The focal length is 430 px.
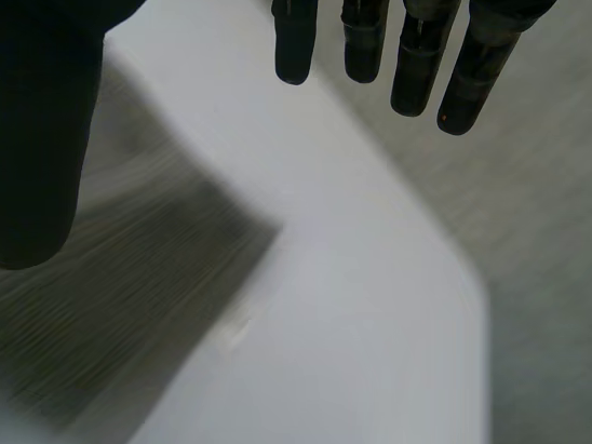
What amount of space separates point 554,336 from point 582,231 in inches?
7.24

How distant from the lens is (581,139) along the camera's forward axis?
0.565 m

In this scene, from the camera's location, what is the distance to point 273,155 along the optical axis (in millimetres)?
471

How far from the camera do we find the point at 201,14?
1.658ft

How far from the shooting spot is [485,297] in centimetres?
62.8

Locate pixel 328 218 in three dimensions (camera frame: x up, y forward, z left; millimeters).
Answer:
(3, 477, -36)

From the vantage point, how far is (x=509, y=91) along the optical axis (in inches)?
22.59

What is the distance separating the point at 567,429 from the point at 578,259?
0.328m

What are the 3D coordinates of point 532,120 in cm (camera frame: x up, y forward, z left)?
(13.5, 57.8, -31.4)

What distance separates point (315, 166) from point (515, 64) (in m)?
0.298

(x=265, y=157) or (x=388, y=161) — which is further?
(x=388, y=161)

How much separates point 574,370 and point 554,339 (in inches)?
2.43

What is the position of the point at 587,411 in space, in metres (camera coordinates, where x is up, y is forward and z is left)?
(-0.312, 0.709, -0.480)

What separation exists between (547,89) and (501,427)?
23.65 inches

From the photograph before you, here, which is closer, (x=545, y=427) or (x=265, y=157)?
(x=265, y=157)

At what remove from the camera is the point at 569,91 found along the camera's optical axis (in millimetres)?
549

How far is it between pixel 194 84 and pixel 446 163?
39.1 centimetres

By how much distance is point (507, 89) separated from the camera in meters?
0.574

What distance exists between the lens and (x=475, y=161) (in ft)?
2.052

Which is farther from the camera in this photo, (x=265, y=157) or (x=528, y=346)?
(x=528, y=346)

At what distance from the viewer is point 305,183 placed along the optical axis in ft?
1.581
